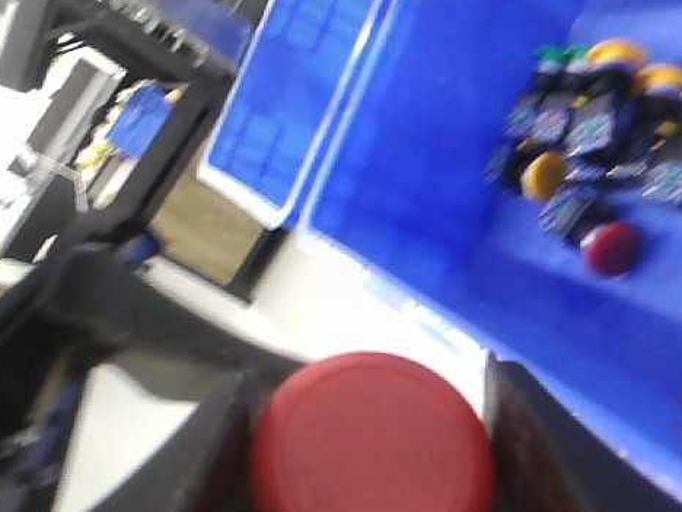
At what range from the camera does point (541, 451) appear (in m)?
0.086

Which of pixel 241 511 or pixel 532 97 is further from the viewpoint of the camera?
pixel 532 97

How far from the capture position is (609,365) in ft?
1.510

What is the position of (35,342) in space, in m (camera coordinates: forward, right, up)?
(0.183, -0.076, -0.021)

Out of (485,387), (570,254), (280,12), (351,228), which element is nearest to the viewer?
(485,387)

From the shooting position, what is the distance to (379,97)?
1.861ft

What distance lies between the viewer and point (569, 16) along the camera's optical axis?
2.004 feet

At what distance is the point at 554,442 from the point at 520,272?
0.493 meters

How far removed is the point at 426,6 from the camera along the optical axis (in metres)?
0.565

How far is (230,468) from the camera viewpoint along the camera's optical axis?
92 mm

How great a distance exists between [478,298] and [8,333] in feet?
1.516

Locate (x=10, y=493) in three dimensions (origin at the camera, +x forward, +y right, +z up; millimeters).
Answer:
(176, -78, -56)

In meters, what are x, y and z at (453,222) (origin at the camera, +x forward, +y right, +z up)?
(0.614, 0.097, 0.029)

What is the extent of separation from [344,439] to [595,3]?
1.953ft

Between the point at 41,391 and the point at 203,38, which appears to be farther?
the point at 203,38

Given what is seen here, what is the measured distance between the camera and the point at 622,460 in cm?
8.4

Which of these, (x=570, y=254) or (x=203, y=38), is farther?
(x=203, y=38)

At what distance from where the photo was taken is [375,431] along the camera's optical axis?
0.101 metres

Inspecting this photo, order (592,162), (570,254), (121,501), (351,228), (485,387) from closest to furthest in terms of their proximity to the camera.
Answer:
(121,501), (485,387), (592,162), (570,254), (351,228)

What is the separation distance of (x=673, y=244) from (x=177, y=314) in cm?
36.9

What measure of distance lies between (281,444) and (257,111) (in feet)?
3.041

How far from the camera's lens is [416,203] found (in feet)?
1.959

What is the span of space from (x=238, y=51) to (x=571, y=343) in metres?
0.689
